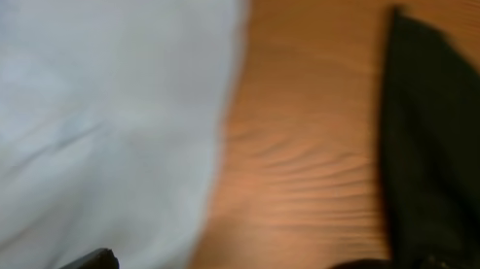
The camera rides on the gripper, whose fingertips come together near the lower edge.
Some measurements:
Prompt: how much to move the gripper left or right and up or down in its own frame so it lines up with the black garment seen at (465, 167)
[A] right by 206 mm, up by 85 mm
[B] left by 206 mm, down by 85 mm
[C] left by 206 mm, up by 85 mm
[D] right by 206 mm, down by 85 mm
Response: D

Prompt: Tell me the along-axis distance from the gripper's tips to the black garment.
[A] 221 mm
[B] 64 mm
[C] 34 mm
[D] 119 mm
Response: A

